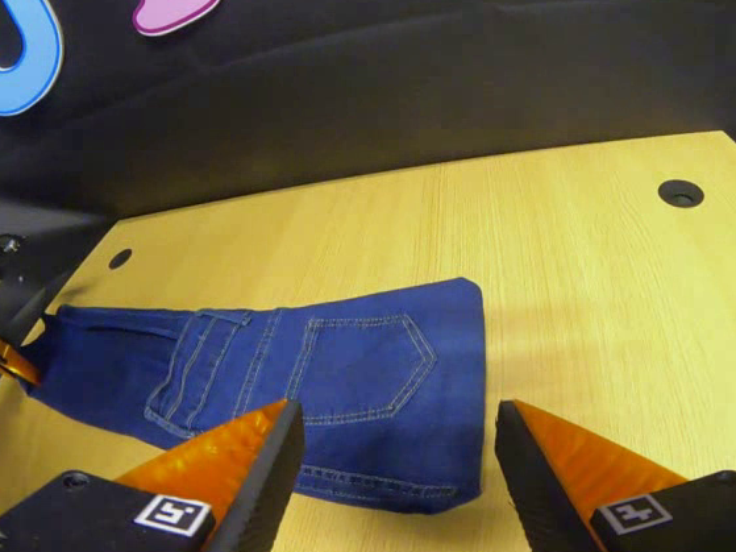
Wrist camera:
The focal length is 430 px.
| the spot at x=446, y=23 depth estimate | 35.0 cm. |
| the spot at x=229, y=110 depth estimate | 47.6 cm. |
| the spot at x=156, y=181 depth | 59.7 cm. |
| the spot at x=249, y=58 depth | 40.6 cm. |
